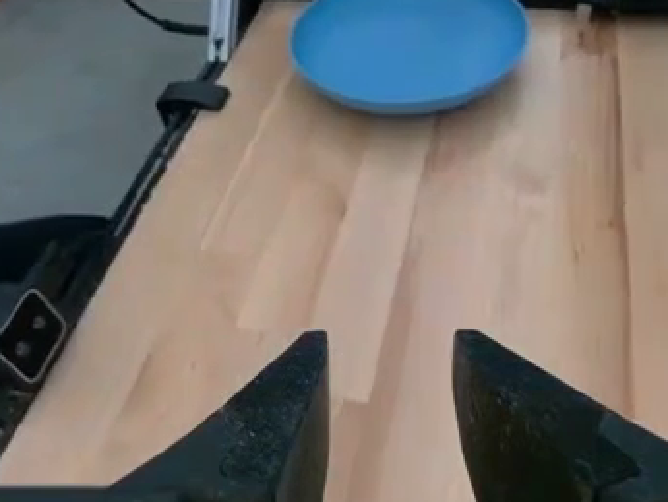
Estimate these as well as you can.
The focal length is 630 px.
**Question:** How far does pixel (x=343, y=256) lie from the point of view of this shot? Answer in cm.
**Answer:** I'd say 41.0 centimeters.

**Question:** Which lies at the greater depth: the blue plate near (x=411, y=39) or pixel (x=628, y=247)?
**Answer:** The farther one is the blue plate near (x=411, y=39).

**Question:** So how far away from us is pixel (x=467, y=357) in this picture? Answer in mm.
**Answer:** That's 97 millimeters.

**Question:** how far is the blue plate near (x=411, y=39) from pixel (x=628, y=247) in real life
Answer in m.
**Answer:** approx 0.261 meters

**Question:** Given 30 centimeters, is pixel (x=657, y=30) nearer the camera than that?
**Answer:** no

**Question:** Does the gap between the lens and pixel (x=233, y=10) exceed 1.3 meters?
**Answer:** no

